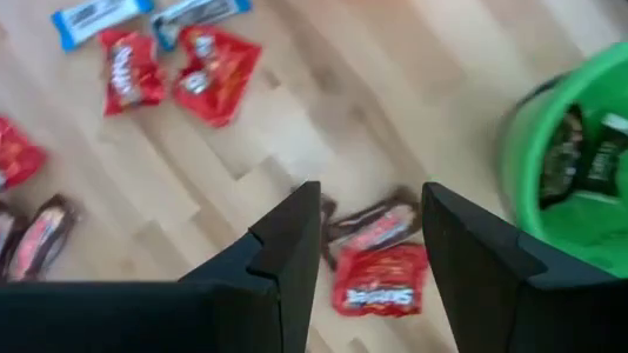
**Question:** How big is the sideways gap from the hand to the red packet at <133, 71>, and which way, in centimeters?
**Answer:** 19.4 cm to the left

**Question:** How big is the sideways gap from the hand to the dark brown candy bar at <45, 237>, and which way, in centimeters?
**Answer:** 28.7 cm to the left

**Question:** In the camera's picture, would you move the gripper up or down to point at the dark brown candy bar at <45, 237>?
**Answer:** down

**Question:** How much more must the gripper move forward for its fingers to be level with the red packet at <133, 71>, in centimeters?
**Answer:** approx. 23.3 cm

